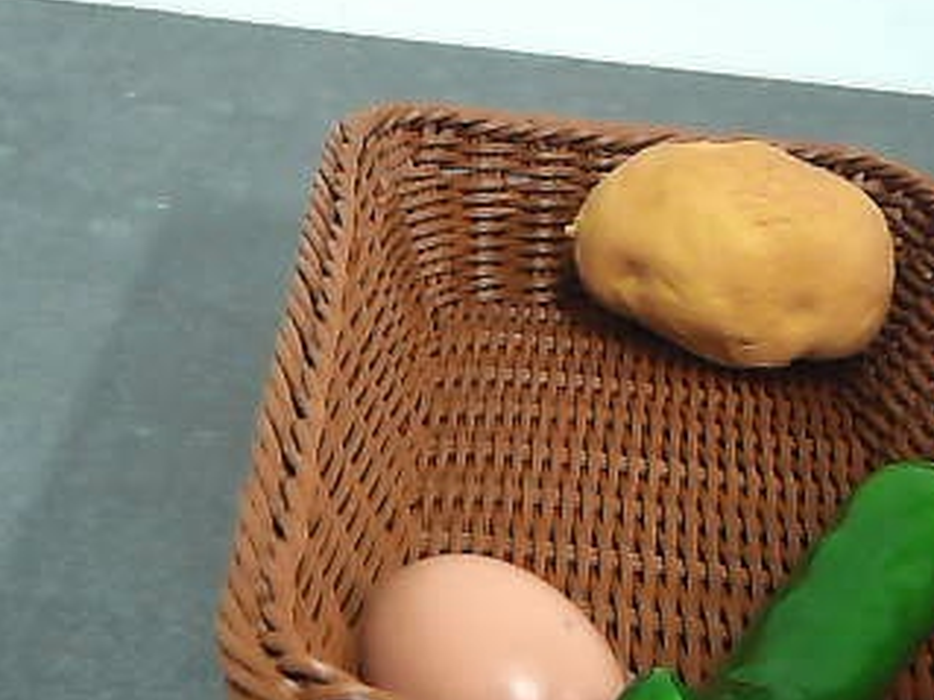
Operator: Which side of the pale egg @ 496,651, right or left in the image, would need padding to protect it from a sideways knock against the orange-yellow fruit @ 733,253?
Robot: Right.
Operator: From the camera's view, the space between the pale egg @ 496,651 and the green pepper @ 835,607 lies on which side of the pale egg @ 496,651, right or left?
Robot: Right.
